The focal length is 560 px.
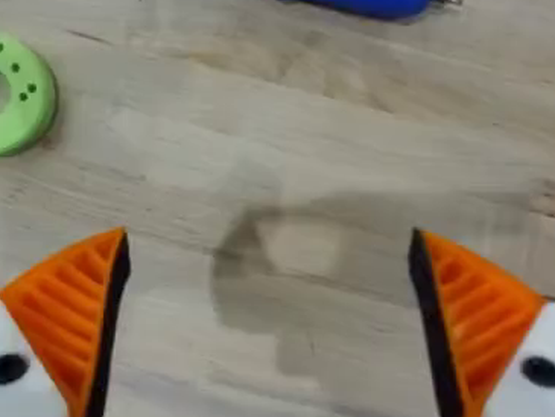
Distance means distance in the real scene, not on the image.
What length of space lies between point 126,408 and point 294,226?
0.187m

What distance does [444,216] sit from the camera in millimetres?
419

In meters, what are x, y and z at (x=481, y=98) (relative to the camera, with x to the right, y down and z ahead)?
(0.153, -0.083, 0.421)

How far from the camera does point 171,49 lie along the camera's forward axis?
1.383 feet

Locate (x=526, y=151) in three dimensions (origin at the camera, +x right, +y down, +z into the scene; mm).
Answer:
(186, -43, 420)

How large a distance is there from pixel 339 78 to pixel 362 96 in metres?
0.022

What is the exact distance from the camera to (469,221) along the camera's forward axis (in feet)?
1.373

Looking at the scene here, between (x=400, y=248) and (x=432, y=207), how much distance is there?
0.039 m

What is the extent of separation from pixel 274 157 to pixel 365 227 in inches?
3.40

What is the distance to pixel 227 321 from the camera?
16.40 inches

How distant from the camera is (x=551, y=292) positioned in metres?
0.418

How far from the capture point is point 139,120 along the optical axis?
16.54 inches

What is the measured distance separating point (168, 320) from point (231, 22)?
23.0cm

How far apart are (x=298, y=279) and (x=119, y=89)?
198mm

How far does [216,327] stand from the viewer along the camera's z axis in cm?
41.7

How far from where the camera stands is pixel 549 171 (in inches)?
16.52

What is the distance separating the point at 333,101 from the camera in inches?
16.56

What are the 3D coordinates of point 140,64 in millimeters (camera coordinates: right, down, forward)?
(-104, -109, 421)
